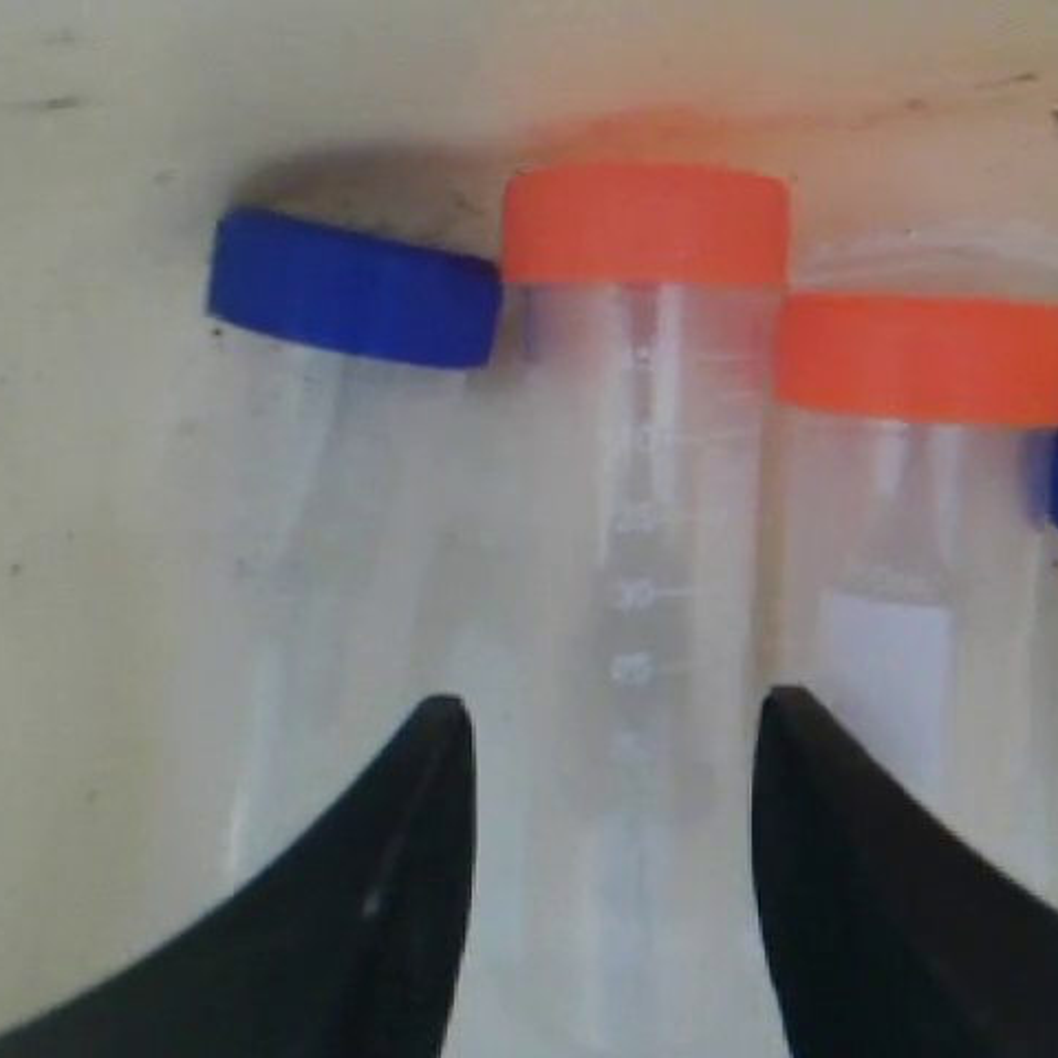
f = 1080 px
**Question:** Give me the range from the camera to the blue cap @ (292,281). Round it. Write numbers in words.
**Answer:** five inches

